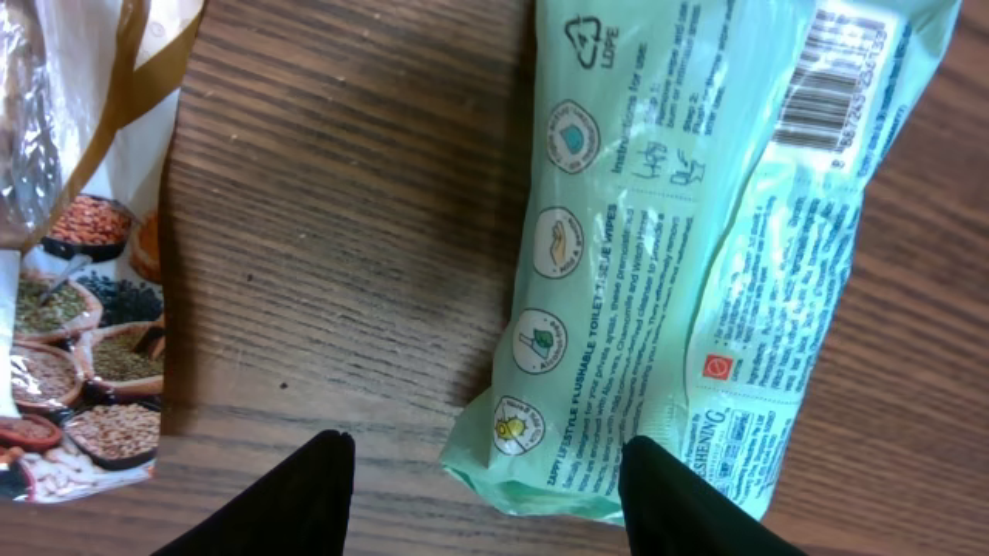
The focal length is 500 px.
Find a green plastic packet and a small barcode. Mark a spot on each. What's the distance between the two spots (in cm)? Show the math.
Green plastic packet: pixel (722, 105), depth ≈ 9.0 cm
Small barcode: pixel (825, 99), depth ≈ 9.1 cm
Difference in the image plane ≈ 2.0 cm
Depth difference = 9.1 − 9.0 = 0.1 cm
Distance = √(difference in the image plane² + depth difference²) = √(2.0² + 0.1²) = 2.0 cm
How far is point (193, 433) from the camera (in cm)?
13.8
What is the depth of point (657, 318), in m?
0.099
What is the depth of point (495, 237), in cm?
12.1
